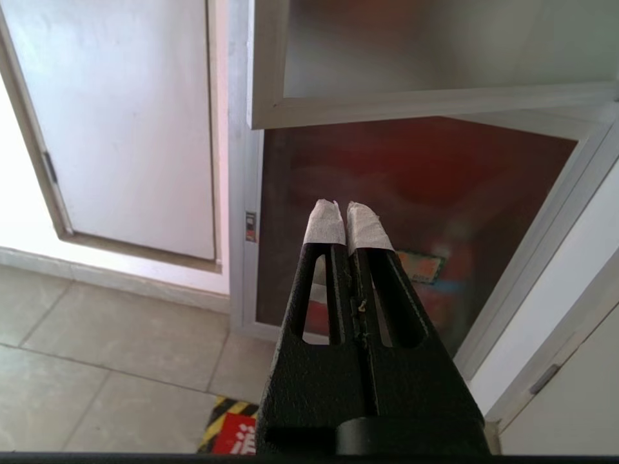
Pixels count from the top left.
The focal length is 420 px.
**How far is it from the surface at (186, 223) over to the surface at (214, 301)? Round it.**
roughly 30 cm

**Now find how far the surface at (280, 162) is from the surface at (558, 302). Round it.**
roughly 59 cm

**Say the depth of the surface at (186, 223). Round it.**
roughly 128 cm

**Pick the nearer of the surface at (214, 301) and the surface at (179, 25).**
the surface at (179, 25)

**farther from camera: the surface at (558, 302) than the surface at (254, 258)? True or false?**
false

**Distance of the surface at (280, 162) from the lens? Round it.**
roughly 83 cm

